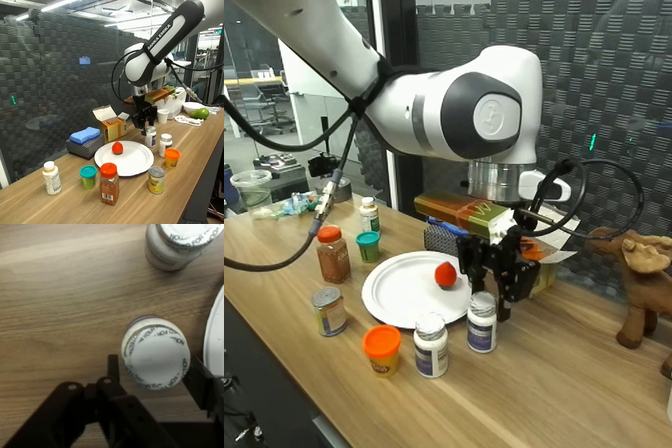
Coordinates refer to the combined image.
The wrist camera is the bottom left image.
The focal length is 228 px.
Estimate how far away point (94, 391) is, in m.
0.122
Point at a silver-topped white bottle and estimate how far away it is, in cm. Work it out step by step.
Position in the image: (159, 356)
Opposite edges: (123, 339), (188, 367)
Apparent size = √((188 − 123)² + (367 − 339)²) = 71 px
Real size ≈ 4.6 cm
Distance from the camera = focal length × real size ÷ apparent size = 228 × 4.6 ÷ 71 = 14.8 cm
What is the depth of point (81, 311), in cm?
22.1
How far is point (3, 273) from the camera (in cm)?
22.3
